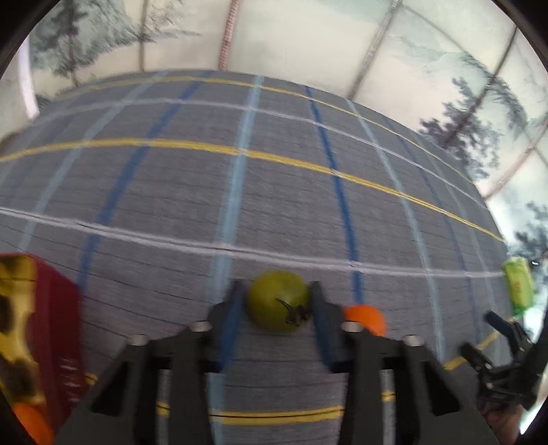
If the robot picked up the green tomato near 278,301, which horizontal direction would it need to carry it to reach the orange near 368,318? Right
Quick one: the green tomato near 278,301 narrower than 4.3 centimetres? Yes
